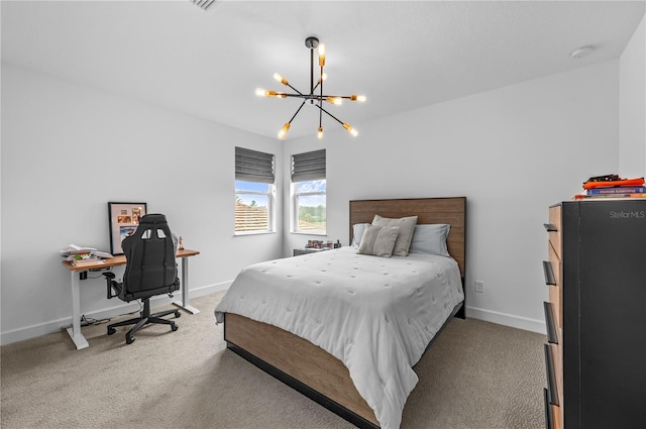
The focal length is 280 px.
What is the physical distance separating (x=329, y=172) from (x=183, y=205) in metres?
2.23

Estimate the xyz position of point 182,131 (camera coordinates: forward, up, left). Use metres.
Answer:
(3.77, 1.12, 1.90)

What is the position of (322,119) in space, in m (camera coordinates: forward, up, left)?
(4.06, 1.38, 0.01)

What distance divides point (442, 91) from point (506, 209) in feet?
4.84

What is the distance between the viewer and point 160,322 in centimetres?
286

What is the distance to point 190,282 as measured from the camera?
3.87 metres

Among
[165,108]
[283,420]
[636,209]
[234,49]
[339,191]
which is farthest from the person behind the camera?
[339,191]

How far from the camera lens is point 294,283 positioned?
80.0 inches

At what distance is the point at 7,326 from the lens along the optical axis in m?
2.55

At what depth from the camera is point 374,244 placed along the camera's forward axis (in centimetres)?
311

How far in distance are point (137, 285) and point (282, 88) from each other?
2423mm

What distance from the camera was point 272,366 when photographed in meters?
2.06

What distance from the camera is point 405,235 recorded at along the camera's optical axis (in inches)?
124

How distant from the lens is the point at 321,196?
4.82 meters

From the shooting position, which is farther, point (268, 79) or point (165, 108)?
point (165, 108)

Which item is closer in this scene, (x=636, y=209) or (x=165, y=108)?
(x=636, y=209)

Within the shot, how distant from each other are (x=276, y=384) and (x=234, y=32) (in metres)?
2.59

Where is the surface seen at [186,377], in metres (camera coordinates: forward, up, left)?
(2.07, -1.21, 1.01)

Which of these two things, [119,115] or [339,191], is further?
[339,191]

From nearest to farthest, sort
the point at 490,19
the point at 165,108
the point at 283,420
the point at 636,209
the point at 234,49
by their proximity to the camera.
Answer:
the point at 636,209
the point at 283,420
the point at 490,19
the point at 234,49
the point at 165,108

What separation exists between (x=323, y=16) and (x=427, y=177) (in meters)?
2.30

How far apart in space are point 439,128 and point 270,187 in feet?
9.78

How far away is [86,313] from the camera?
3004 millimetres
